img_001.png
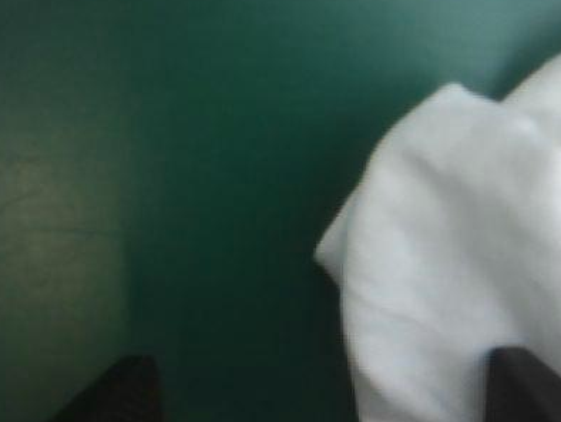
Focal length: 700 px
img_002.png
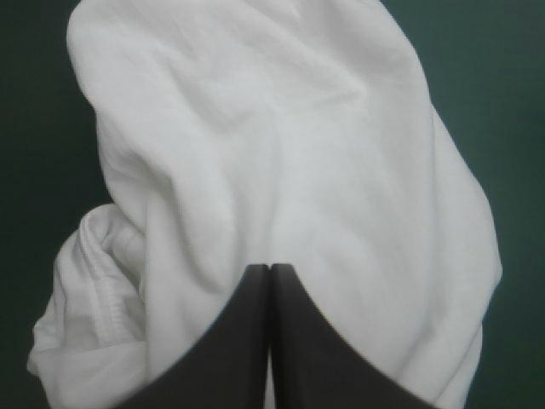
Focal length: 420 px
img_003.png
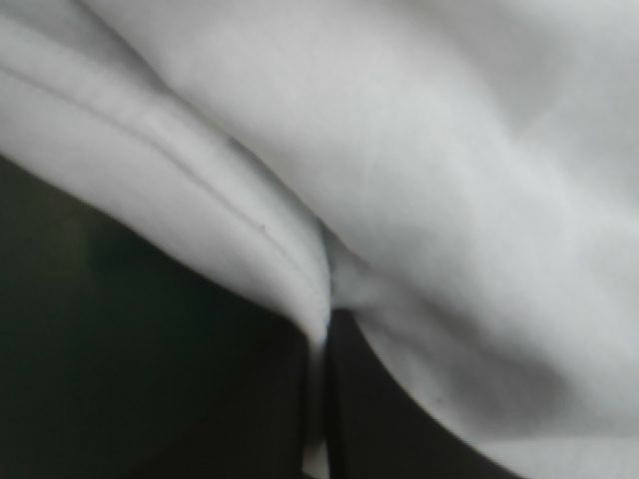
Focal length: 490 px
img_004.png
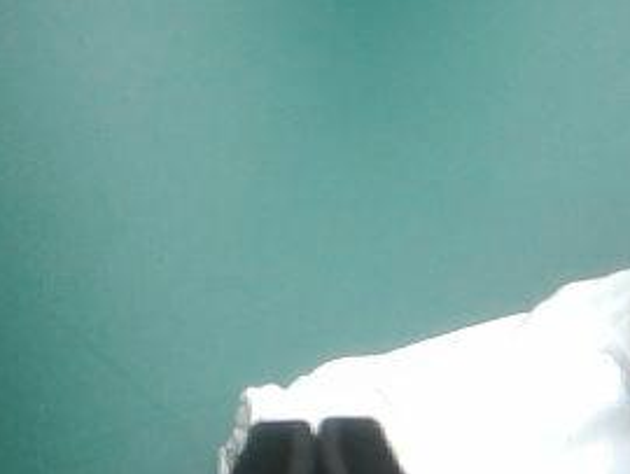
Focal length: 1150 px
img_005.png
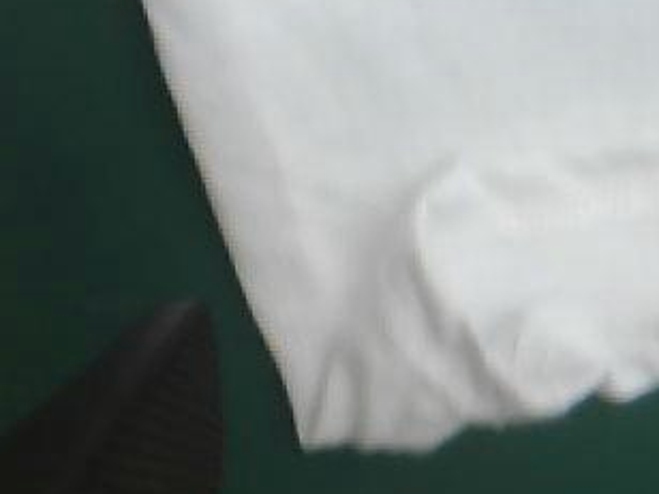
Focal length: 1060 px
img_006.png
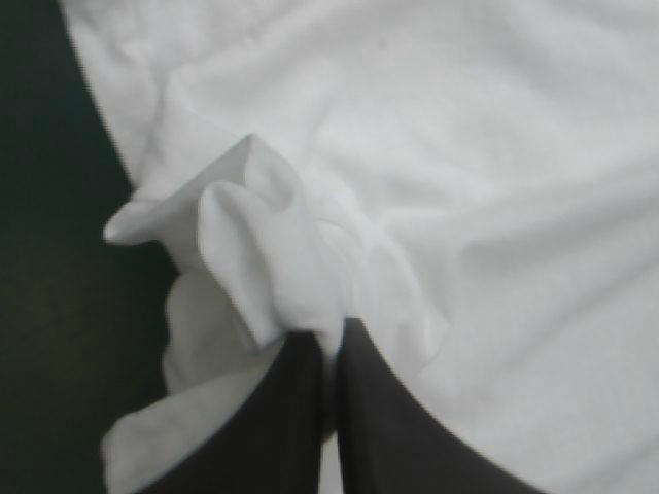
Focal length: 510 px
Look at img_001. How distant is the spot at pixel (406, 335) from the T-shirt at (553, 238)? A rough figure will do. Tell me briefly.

Around 3 cm.

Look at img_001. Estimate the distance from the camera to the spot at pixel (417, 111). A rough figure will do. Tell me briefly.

Somewhere near 12 cm.

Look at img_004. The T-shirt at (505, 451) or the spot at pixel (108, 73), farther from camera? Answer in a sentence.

My answer is the spot at pixel (108, 73).

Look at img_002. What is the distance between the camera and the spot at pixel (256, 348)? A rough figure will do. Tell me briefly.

8 cm or so.

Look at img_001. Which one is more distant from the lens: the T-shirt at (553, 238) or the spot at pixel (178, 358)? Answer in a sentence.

The spot at pixel (178, 358) is the farther one.

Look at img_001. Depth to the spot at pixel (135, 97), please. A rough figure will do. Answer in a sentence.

It's about 12 cm away.

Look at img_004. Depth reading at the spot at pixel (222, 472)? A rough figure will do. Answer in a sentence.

The depth is 50 cm.

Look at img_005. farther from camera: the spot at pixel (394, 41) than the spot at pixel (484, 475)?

no

